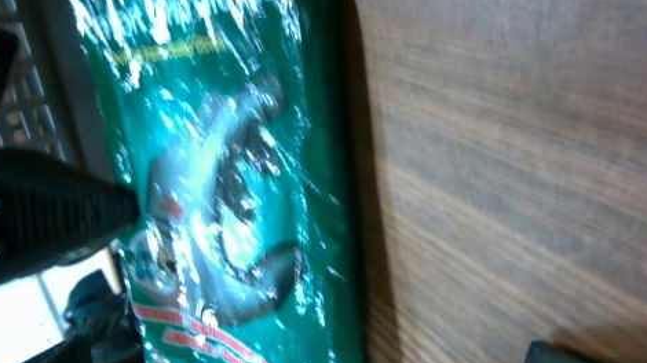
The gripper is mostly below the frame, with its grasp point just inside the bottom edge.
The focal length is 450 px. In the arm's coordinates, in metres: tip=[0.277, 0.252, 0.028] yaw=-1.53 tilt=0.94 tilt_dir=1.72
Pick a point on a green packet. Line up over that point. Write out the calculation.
Green packet: at (208, 26)
Where the gripper would land: (437, 285)
Gap right in the image ≈ -0.075 m
Gap up in the image ≈ 0.057 m
Image right, in the arm's axes = (cos(yaw), sin(yaw)) = (cos(-1.53), sin(-1.53)) = (0.041, -0.999)
Image up, in the arm's axes = (-sin(yaw), cos(yaw)) = (0.999, 0.041)
Move = gap right × image right + gap up × image up = -0.075 × (0.041, -0.999) + 0.057 × (0.999, 0.041) = (0.054, 0.077) m
Goal = tip + move = (0.277, 0.252) + (0.054, 0.077) = (0.331, 0.329) m
Length of the move = √(0.054² + 0.077²) = 0.094 m
Lined up already (within 0.02 m)? 0.094 ≥ 0.02, so no
